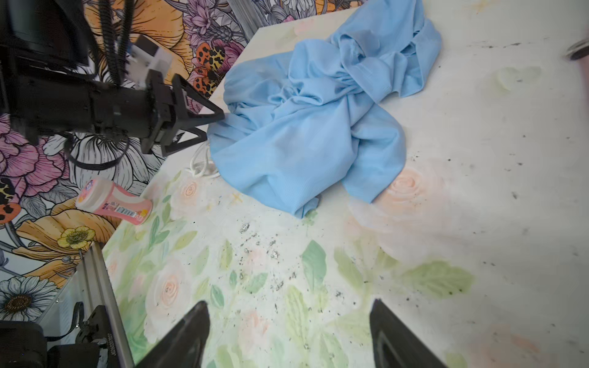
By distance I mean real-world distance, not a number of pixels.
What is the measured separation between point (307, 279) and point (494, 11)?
394 mm

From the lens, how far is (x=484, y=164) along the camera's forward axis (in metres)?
0.200

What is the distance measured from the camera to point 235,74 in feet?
1.310

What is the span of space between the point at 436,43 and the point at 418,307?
30.5cm

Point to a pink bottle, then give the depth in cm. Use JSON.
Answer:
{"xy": [114, 204], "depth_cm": 39.7}

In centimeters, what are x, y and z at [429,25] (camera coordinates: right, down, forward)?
(19.6, -22.0, 28.9)

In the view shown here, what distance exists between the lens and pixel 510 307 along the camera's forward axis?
0.154 m

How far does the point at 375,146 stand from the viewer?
0.845 ft

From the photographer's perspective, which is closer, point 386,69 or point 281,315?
point 281,315

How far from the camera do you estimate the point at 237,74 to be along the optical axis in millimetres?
395

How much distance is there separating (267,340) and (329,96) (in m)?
0.289

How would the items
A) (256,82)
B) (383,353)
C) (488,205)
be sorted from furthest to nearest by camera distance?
1. (256,82)
2. (488,205)
3. (383,353)

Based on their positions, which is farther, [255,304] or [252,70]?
[252,70]

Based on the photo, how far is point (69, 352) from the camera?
0.887 ft

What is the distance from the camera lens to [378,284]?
0.200 metres

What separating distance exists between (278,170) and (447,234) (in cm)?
18.3

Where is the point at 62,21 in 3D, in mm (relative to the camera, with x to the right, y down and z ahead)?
(-216, -154, 197)

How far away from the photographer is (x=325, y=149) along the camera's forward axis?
25.1 centimetres
